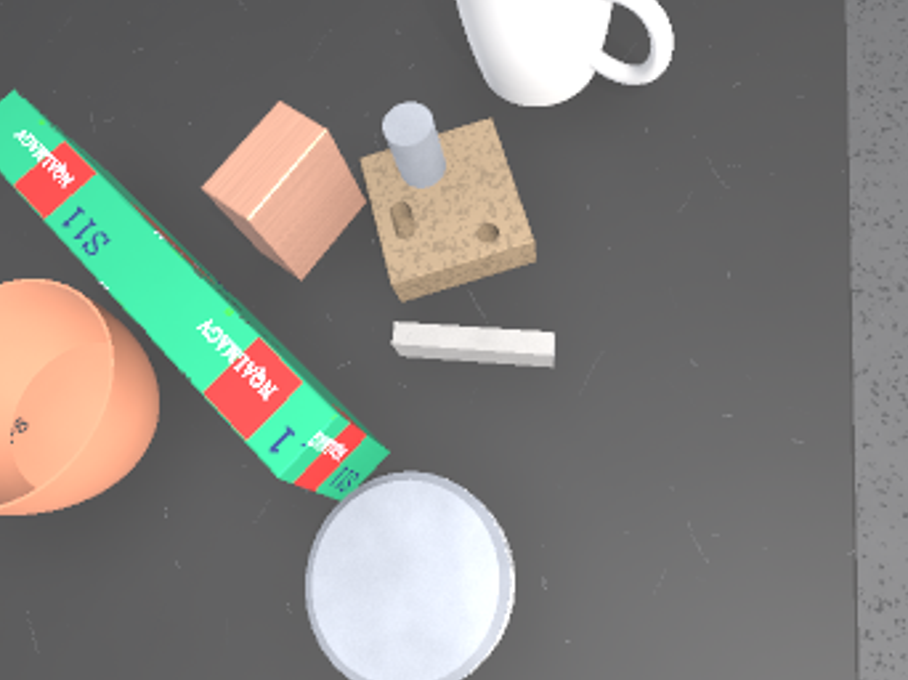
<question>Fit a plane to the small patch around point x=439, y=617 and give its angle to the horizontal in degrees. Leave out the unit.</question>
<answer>0</answer>
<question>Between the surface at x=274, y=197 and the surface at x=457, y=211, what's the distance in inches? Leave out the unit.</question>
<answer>3.5</answer>
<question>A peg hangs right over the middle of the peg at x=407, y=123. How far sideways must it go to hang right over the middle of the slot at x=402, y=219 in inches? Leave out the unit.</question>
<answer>1.2</answer>
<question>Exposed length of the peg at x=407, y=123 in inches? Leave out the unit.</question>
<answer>1.6</answer>
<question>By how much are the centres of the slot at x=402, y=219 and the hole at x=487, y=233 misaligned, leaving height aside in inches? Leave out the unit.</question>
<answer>1.7</answer>
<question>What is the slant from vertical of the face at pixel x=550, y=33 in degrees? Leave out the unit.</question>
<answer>3</answer>
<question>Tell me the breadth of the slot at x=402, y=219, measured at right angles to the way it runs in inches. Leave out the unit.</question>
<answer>0.4</answer>
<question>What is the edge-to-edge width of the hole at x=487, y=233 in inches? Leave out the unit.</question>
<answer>0.4</answer>
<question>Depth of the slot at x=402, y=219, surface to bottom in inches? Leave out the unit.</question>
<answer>0.8</answer>
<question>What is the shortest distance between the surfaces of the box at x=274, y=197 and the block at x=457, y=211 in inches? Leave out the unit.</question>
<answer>0.2</answer>
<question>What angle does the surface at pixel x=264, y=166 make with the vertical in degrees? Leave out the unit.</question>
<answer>90</answer>
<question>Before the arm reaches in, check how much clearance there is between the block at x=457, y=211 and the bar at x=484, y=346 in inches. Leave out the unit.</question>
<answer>0.7</answer>
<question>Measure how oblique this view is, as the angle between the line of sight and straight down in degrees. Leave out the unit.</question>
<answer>19</answer>
